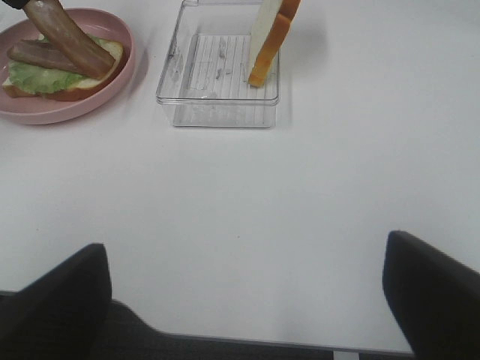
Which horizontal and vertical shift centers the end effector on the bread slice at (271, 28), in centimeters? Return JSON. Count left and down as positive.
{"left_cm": -3.9, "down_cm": -6.7}
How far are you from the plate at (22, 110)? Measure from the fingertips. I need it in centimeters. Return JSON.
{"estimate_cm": 42.9}
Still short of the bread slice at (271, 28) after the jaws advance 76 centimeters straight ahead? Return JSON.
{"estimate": false}
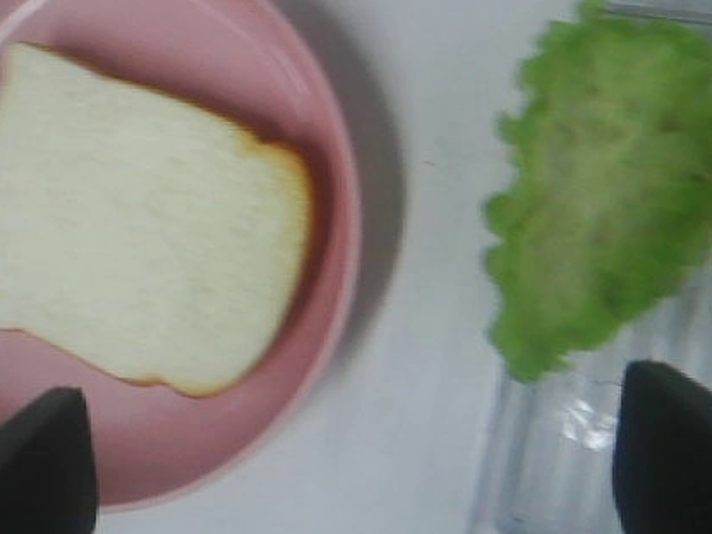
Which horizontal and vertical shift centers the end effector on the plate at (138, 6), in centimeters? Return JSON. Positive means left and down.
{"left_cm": 6.9, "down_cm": -3.1}
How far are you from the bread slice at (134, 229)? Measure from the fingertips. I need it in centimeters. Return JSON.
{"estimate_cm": 19.8}
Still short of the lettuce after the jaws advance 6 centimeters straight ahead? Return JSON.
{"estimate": true}
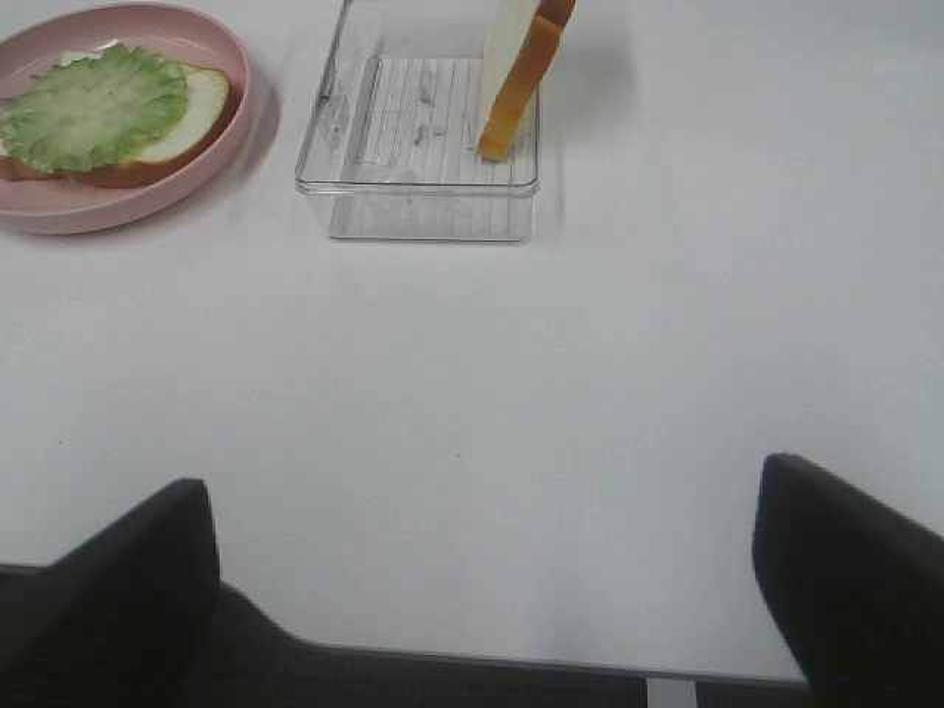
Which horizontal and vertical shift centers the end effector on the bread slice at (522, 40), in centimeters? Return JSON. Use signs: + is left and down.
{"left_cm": -3.3, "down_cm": -7.4}
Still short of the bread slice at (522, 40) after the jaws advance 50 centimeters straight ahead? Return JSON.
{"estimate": false}
